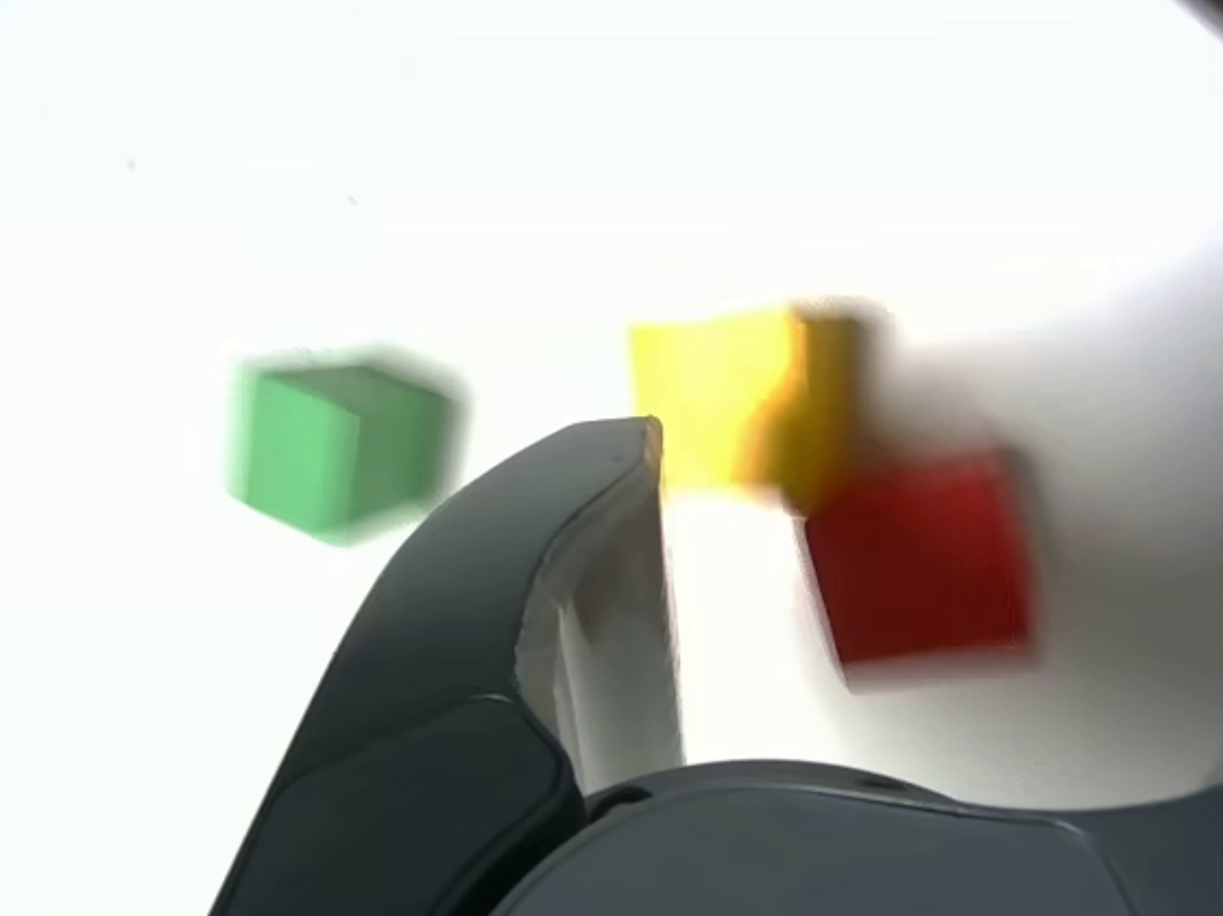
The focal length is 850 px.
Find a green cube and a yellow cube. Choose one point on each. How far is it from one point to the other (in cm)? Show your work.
Green cube: pixel (347, 443), depth ≈ 22.7 cm
Yellow cube: pixel (751, 393), depth ≈ 17.9 cm
Difference across the image ≈ 10.2 cm
Depth difference = 22.7 - 17.9 = 4.8 cm
Total distance = sqrt(difference across the image^2 + depth difference^2) = sqrt(10.2^2 + 4.8^2) = 11.3 cm
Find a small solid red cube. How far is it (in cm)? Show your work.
Pixel: (918, 557)
Edges: (819, 581), (1025, 547)
Span in the image = sqrt((1025 - 819)^2 + (581 - 547)^2) = 209 px
Actual span ≈ 4.3 cm
Distance from the camera = focal length * actual span / span in the image = 850 * 4.3 / 209 = 17.5 cm
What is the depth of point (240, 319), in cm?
28.8
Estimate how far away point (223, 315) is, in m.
0.291
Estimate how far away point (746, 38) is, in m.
0.200
